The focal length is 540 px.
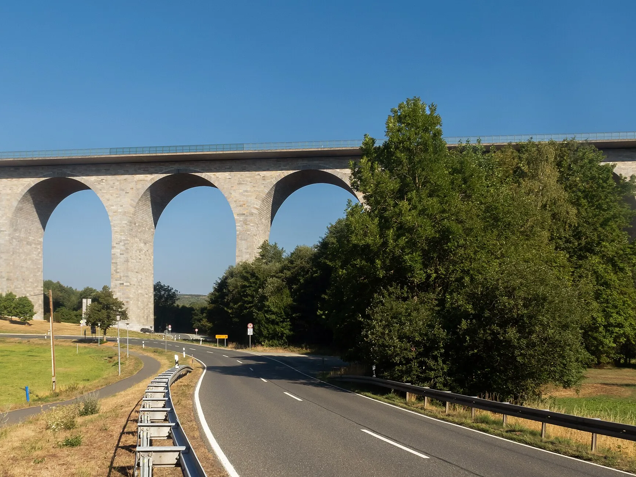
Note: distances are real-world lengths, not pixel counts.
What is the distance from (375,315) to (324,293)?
3066 cm

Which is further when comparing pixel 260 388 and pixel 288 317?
pixel 288 317

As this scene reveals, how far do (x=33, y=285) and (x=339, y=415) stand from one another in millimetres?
64211

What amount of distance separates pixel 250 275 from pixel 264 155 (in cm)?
1275

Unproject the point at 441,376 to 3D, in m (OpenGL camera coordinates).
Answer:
(4.29, -4.80, -18.84)

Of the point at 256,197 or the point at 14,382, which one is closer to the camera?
the point at 14,382

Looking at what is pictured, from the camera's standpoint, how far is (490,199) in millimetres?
23817

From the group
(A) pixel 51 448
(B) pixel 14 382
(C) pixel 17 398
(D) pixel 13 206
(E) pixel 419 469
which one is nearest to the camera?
(E) pixel 419 469

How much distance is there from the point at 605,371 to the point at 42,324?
62.7m

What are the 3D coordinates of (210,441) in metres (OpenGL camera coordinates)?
(-1.90, -3.58, -9.52)

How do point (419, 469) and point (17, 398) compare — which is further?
point (17, 398)

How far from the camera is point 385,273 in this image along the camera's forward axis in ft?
71.8

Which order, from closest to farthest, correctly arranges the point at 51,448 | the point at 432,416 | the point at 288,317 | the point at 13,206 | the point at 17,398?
the point at 51,448
the point at 432,416
the point at 17,398
the point at 288,317
the point at 13,206

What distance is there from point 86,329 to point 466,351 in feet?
196

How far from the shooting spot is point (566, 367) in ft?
57.1

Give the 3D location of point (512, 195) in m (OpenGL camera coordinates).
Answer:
(9.37, 2.07, -26.14)

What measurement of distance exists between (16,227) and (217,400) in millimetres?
57291

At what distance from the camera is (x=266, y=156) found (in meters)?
57.2

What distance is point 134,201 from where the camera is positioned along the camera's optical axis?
6002 cm

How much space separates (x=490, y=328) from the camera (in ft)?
56.5

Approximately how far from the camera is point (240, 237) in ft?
190

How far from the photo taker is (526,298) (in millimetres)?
16825

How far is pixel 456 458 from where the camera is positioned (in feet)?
27.2
